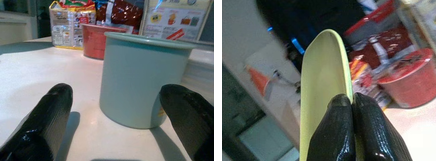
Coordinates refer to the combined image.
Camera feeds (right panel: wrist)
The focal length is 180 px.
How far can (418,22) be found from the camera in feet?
1.36

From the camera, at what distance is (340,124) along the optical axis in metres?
0.07

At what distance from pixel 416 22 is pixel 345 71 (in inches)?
15.72

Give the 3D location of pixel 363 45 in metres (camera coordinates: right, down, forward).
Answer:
(0.098, -0.100, 0.493)

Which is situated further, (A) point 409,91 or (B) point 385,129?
(A) point 409,91

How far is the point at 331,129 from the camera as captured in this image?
6.5 cm

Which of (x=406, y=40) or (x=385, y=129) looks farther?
(x=406, y=40)

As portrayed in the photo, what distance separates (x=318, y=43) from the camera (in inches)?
8.16

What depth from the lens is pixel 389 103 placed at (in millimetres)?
443

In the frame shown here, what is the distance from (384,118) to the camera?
7.0cm

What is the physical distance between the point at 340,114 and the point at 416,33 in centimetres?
45.3

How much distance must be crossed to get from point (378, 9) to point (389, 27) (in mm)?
60

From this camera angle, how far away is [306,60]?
0.24m

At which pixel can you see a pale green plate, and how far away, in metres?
(322, 76), 0.204 metres

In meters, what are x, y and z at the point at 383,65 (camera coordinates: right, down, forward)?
(0.140, -0.040, 0.444)

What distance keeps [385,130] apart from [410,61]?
1.213 ft

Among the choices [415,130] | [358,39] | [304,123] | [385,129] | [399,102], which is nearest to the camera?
[385,129]

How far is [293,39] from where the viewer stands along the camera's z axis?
575 millimetres
